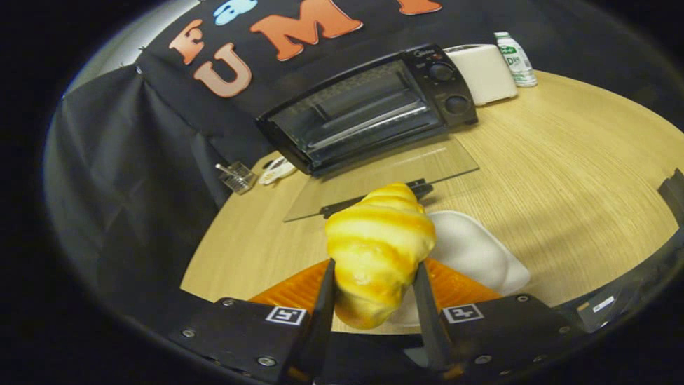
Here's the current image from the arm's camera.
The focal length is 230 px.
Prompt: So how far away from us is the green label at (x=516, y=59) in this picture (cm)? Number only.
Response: 28.7

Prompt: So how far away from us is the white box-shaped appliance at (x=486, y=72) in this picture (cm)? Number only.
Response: 29.3

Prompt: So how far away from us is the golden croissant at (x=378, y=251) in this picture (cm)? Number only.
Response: 11.4

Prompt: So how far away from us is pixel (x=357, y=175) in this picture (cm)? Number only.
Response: 39.8

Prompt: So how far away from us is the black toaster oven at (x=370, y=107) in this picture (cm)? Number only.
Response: 45.2

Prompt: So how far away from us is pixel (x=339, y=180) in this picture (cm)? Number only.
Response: 42.2

